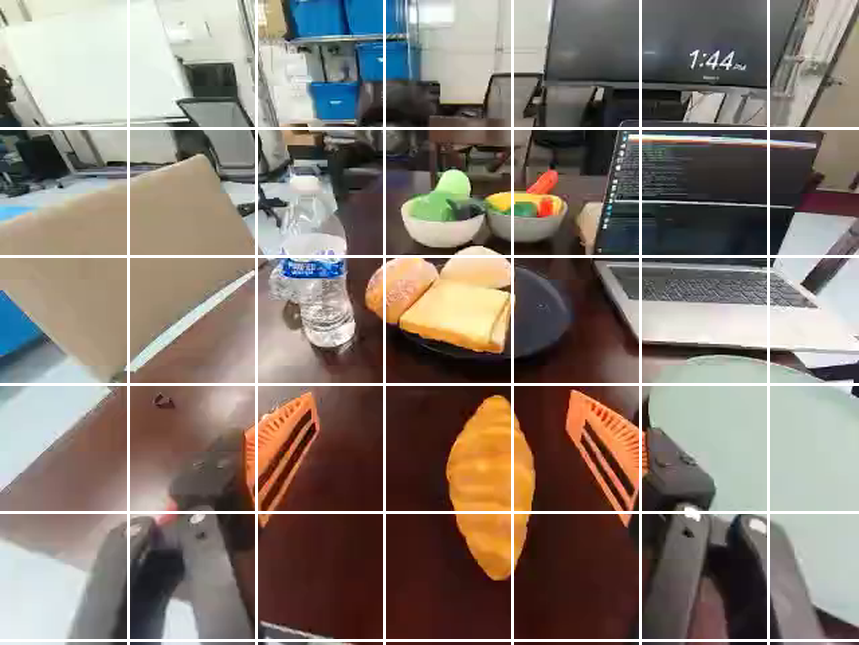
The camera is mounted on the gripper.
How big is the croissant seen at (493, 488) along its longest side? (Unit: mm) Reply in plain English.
The longest visible dimension of the croissant seen at (493, 488) is 136 millimeters.
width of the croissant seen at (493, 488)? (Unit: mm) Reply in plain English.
In reality, the croissant seen at (493, 488) is 63 millimeters wide.
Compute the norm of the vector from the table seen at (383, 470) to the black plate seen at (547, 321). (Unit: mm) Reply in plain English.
Going straight from the table seen at (383, 470) to the black plate seen at (547, 321) covers 278 millimeters.
